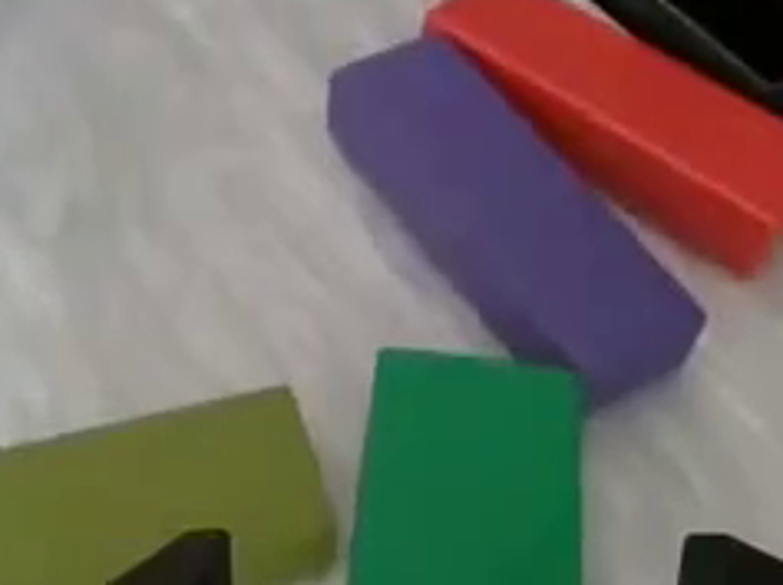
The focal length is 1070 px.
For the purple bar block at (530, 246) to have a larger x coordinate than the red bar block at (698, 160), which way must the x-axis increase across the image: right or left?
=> left
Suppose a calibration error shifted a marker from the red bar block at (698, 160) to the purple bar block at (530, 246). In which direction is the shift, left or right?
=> left
